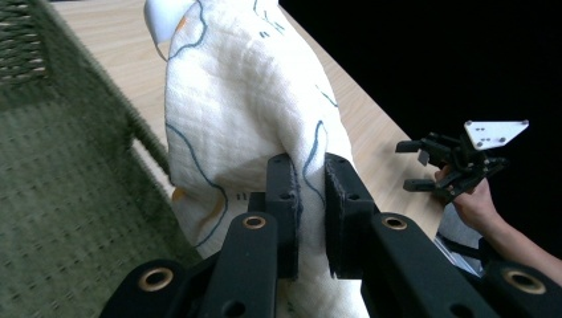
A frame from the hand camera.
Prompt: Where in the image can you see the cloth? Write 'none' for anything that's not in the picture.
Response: column 244, row 111

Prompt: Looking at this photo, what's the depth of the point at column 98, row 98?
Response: roughly 227 mm

